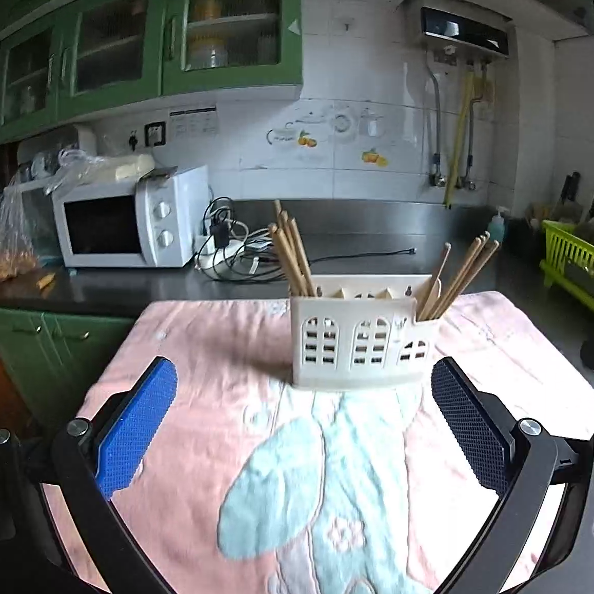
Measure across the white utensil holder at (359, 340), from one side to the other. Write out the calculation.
True span ≈ 15.2 cm
Opposite edges: (364, 275), (364, 388)
Apparent span = 388 - 275 = 113 px
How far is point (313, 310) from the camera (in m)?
0.358
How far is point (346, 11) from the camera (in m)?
0.834
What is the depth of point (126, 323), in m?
0.652
